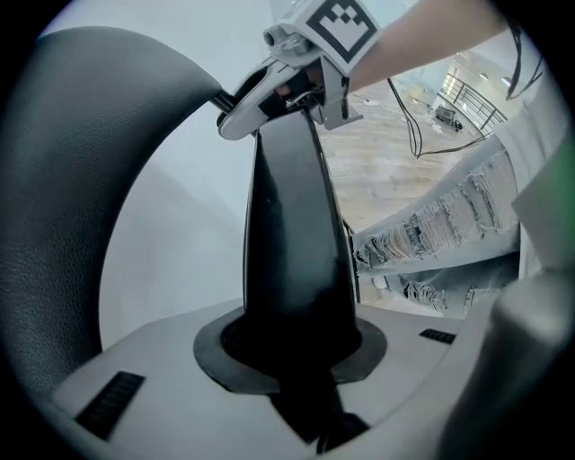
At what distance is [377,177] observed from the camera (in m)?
0.750

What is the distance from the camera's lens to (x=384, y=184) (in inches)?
28.76

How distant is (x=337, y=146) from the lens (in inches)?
34.02

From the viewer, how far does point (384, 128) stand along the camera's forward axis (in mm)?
885

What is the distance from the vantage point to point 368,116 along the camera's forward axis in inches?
37.25

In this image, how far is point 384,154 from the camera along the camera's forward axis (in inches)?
31.45

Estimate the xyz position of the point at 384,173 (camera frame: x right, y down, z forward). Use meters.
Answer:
(0.657, -0.357, 0.752)

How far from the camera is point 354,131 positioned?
892mm

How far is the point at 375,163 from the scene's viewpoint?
782 mm

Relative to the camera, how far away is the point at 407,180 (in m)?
0.722
